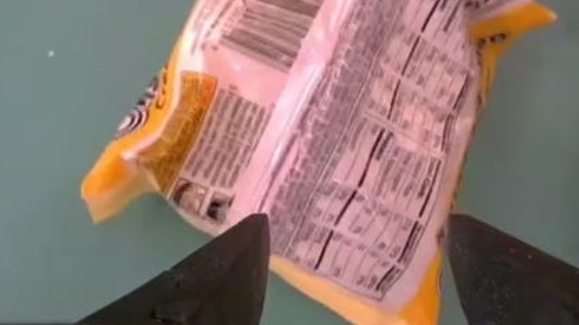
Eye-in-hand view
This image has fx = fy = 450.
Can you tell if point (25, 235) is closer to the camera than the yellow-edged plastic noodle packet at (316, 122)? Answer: no
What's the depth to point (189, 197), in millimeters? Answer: ~130 millimeters
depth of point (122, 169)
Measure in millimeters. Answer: ~132 millimeters
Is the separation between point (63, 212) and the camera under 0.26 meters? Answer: yes
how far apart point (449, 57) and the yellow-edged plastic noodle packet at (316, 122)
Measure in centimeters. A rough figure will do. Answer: ~5 centimeters
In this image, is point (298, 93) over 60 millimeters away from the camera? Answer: yes
